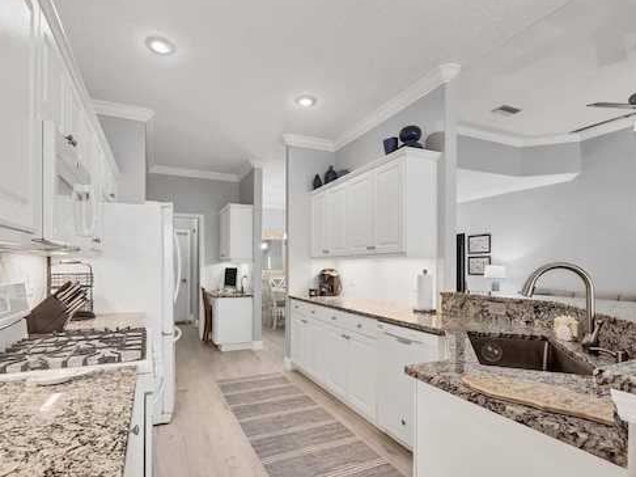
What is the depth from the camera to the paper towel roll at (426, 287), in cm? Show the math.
Edge pixels: (425, 268), (425, 311)
Actual size across the line of sight ≈ 35.8 cm
Size in pixels = 311 - 268 = 43 px
Focal length ≈ 340 px
Distance from the camera = focal length · actual size / size in pixels = 340 · 35.8 / 43 = 283.1 cm
